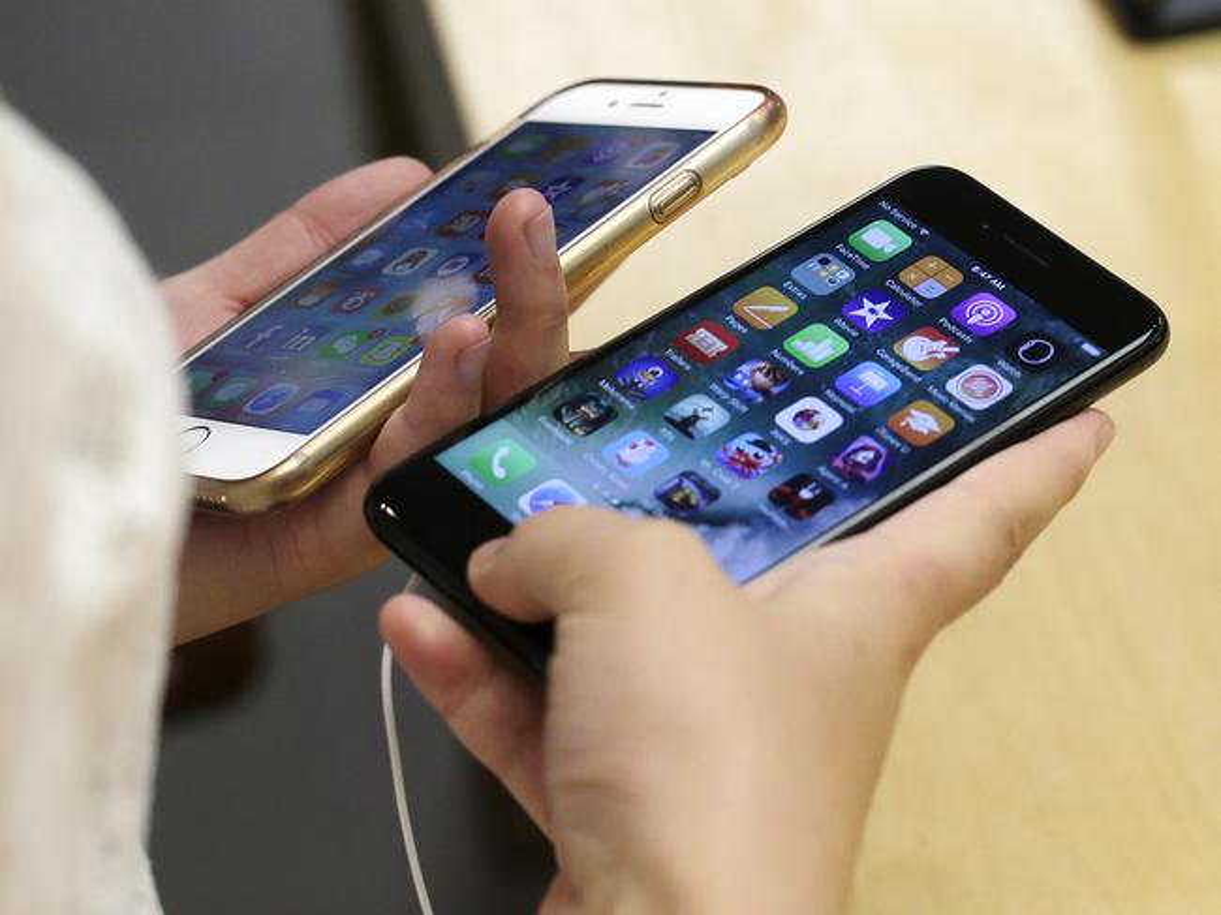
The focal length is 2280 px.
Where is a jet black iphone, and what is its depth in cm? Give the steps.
Position in the image: (789, 393)
Edge pixels: (384, 540), (1122, 280)
Span in pixels = sqrt((1122 - 384)**2 + (540 - 280)**2) = 782 px
True span ~ 13.6 cm
Depth = focal length * true span / span in pixels = 2280 * 13.6 / 782 = 39.7 cm
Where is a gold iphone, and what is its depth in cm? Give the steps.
Position in the image: (440, 273)
Edge pixels: (186, 453), (756, 87)
Span in pixels = sqrt((756 - 186)**2 + (453 - 87)**2) = 677 px
True span ~ 13.8 cm
Depth = focal length * true span / span in pixels = 2280 * 13.8 / 677 = 46.5 cm
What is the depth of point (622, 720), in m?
0.321
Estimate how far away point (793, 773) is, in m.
0.324
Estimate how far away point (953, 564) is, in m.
0.352
